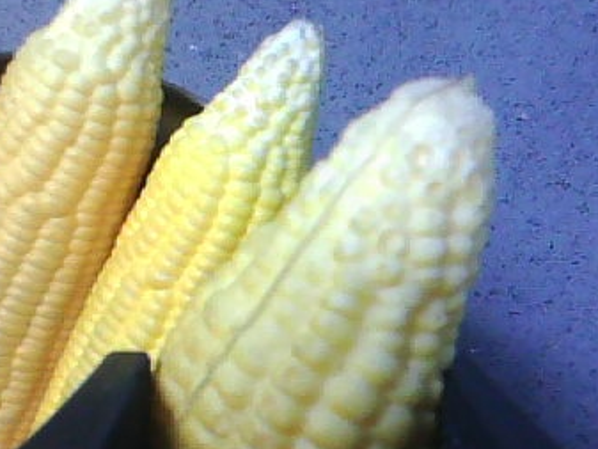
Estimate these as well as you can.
### For this image, determine the depth of the spot at (520, 311). Tell me briefly.
36.4 cm, roughly.

### The spot at (295, 258) — depth? Tell me briefly.
Approximately 9.9 cm.

### From where the camera stands, is the spot at (265, 251) or the spot at (536, 155) closer? Tell me briefly.
Pretty sure it's the spot at (265, 251).

